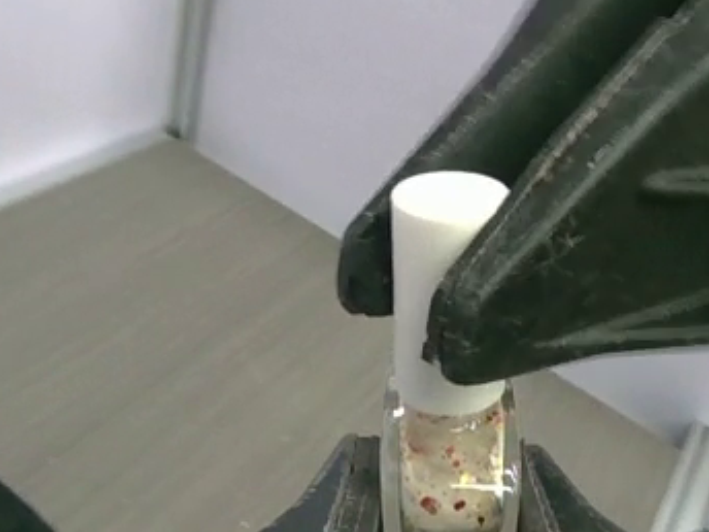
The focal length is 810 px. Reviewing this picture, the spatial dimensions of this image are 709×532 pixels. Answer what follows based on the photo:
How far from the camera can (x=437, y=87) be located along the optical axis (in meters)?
0.859

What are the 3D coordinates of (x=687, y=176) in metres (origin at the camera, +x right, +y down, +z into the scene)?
(0.047, -0.013, 0.111)

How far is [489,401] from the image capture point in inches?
4.42

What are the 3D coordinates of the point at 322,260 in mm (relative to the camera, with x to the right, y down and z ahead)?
(-33, -4, 912)

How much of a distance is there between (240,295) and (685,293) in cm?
73.0

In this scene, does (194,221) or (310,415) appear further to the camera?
(194,221)

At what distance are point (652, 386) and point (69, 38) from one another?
0.708m

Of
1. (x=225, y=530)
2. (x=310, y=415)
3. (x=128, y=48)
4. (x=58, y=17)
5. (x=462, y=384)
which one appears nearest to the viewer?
(x=462, y=384)

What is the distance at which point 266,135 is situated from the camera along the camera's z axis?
101.1 centimetres

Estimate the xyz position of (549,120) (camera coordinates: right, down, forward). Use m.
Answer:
(0.029, -0.021, 0.120)

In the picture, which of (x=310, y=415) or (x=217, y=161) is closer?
(x=310, y=415)

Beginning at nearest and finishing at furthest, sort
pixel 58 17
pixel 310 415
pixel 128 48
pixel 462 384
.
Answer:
pixel 462 384 → pixel 310 415 → pixel 58 17 → pixel 128 48

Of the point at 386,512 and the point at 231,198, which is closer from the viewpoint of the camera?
the point at 386,512

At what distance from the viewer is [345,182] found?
0.978 m

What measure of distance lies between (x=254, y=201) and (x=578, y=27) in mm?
861

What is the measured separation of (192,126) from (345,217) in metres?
0.237

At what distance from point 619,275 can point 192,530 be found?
0.559 meters

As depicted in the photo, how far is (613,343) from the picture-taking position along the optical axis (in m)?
0.114

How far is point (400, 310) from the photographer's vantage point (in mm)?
107

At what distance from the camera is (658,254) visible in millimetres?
114

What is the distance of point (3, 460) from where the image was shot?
62.4 centimetres

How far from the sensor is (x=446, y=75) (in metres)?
0.848

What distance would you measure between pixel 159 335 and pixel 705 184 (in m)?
0.694
